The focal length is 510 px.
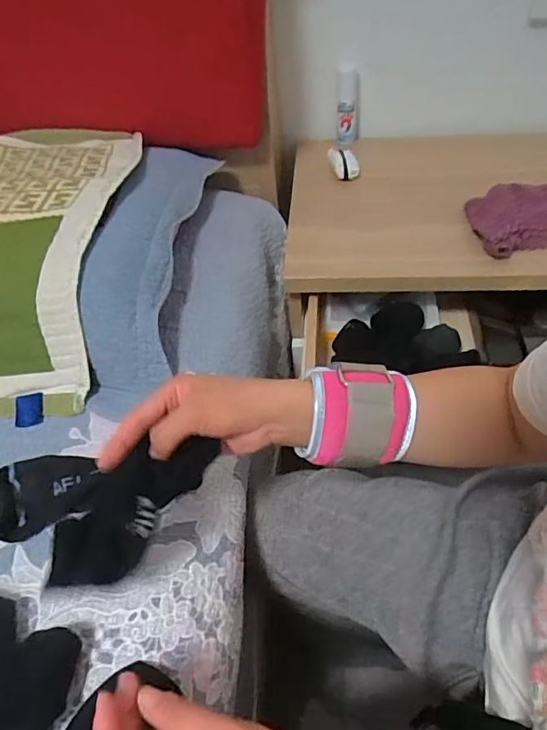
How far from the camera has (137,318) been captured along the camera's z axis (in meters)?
0.55

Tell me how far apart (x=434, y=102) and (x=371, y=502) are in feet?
2.34

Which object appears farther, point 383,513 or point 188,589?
point 383,513

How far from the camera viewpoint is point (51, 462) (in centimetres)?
48.0

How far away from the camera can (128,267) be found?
571mm

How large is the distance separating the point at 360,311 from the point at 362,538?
1.238 feet

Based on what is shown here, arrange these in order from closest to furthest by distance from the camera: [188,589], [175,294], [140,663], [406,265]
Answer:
[140,663]
[188,589]
[175,294]
[406,265]

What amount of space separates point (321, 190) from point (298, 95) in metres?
0.21

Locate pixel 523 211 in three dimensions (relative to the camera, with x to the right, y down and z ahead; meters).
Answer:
(0.345, -0.210, 0.702)

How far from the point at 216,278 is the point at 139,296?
141 millimetres

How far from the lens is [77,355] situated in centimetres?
52.8

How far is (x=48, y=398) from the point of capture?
549mm

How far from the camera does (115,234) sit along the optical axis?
1.914 feet

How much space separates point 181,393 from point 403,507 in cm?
27.2

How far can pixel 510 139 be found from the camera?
3.012 feet

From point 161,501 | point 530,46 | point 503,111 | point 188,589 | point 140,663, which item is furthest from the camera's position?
point 503,111

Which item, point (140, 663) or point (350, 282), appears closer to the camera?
point (140, 663)

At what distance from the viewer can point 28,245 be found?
56.1cm

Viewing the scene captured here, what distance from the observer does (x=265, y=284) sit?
71.2 cm

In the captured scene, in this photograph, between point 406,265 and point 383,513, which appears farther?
point 406,265

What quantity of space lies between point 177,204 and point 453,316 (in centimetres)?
43.3

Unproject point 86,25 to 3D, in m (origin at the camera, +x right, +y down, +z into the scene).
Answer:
(-0.285, -0.517, 0.844)

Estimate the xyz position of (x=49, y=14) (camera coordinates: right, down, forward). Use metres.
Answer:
(-0.330, -0.517, 0.821)
